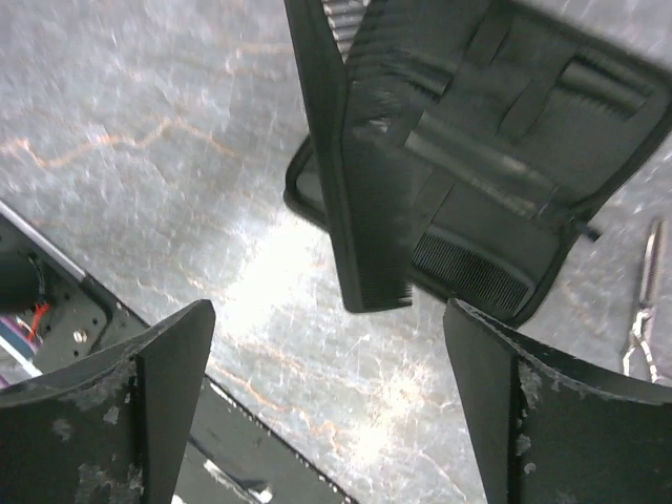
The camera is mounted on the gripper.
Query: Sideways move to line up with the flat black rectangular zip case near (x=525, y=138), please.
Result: right 14.2 cm
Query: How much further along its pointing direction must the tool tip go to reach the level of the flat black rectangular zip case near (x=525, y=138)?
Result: around 17.4 cm
